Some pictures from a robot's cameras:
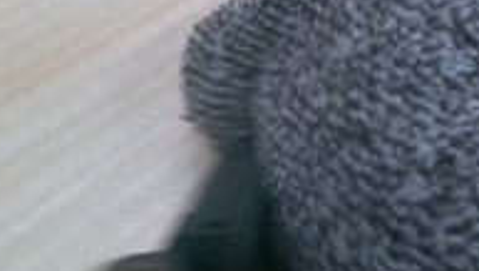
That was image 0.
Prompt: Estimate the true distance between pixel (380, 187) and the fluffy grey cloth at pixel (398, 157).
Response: 0.5 cm

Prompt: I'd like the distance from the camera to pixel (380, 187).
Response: Looks like 7.3 cm.

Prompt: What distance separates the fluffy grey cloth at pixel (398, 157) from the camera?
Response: 7.3 cm.

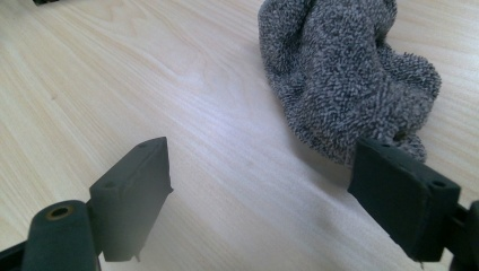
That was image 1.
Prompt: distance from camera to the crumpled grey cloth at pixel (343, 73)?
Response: It's roughly 11.5 cm from the lens.

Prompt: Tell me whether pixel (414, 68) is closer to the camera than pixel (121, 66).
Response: Yes.

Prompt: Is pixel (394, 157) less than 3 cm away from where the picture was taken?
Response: No.

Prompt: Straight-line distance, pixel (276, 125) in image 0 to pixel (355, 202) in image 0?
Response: Straight line: 2.0 cm.

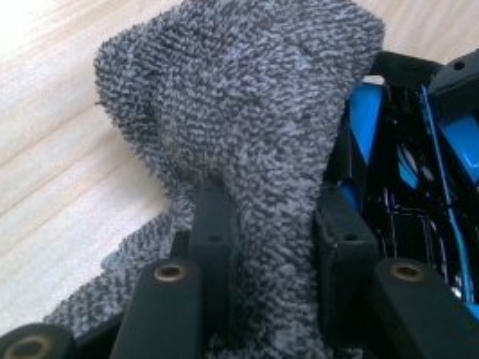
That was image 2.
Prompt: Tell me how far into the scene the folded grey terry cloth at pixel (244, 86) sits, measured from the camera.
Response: 8.4 cm.

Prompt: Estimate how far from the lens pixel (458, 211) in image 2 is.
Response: Around 12.1 cm.

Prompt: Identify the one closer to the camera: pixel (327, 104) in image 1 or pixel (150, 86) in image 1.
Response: I'd say pixel (327, 104) in image 1.

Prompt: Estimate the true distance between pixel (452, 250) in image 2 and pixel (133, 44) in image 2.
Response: It comes to 10.6 cm.

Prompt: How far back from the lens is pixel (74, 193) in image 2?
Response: Approximately 12.4 cm.

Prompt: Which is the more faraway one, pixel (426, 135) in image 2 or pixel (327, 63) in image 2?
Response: My answer is pixel (426, 135) in image 2.

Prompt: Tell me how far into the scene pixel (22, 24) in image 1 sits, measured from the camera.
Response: The depth is 26.3 cm.

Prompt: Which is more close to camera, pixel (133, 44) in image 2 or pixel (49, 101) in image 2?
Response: Pixel (133, 44) in image 2 is closer to the camera.

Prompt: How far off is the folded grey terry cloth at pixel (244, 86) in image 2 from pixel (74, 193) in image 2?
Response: Just about 7.2 cm.

